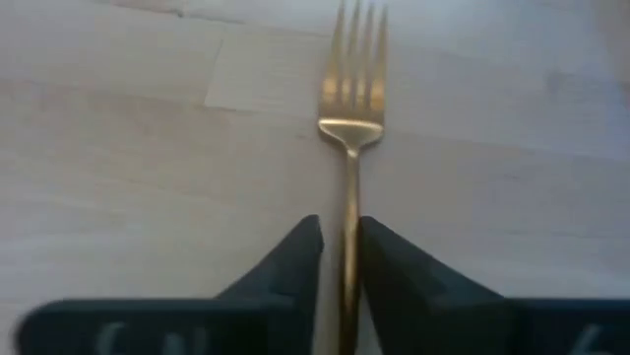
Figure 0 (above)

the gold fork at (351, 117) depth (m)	0.121
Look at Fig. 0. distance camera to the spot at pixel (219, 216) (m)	0.105
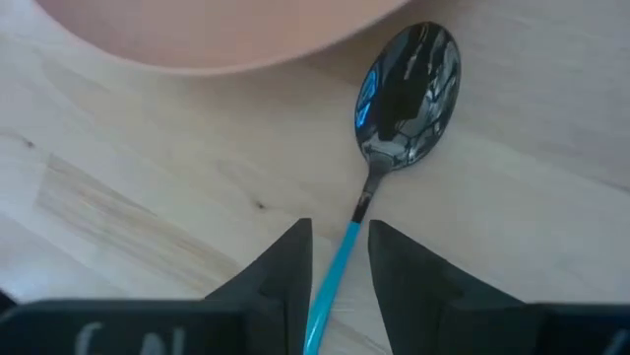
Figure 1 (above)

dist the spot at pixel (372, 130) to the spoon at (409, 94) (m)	0.019
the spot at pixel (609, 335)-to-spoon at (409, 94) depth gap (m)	0.080
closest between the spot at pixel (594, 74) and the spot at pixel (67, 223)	spot at pixel (594, 74)
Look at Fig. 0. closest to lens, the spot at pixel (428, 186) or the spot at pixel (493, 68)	spot at pixel (428, 186)
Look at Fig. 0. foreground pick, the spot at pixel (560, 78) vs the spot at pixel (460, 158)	spot at pixel (460, 158)
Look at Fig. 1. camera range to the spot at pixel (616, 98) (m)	0.110
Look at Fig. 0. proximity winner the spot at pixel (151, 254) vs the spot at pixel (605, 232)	spot at pixel (151, 254)
